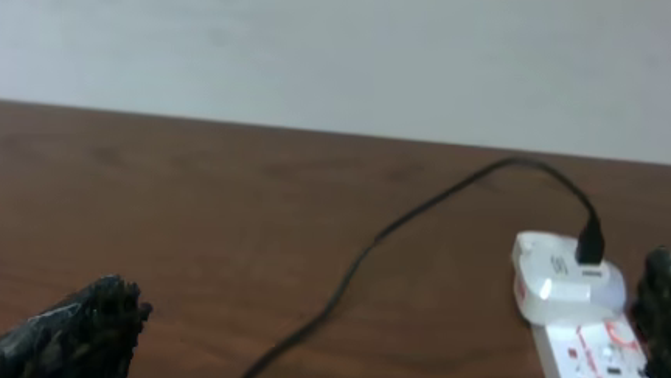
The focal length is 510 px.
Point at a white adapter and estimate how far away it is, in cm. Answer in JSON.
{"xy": [569, 293], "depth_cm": 32.9}
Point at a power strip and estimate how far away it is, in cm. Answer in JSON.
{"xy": [594, 357], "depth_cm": 32.0}
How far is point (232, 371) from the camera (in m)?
0.32
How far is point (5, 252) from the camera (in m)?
0.40
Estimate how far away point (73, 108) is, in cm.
65.6
